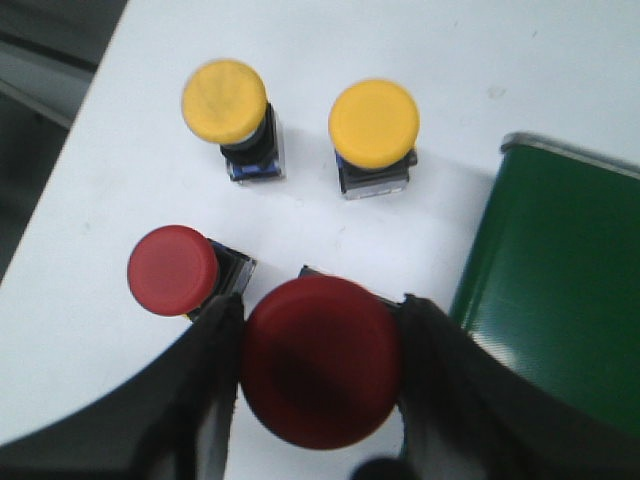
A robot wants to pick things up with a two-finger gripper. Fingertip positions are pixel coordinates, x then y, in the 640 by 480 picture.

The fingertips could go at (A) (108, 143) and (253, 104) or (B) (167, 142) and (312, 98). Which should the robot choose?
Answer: B

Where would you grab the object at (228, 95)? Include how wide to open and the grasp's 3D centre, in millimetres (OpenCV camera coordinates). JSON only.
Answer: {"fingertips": [[189, 160], [289, 89]], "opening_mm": 61, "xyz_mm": [-40, -47, 245]}

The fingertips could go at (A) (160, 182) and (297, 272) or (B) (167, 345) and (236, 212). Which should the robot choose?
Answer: B

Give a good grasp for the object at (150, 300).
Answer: [[179, 339], [208, 211]]

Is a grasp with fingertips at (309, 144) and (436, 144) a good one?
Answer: Yes

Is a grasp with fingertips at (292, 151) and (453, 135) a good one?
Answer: Yes

